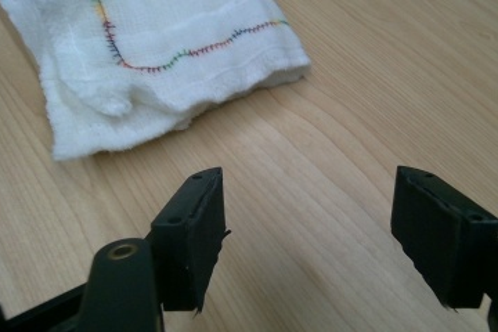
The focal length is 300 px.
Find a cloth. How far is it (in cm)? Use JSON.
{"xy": [145, 60], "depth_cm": 15.1}
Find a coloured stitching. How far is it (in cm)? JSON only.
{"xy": [187, 53], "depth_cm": 15.6}
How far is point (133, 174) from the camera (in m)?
0.145
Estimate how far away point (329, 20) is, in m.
0.226
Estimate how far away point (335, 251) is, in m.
0.143
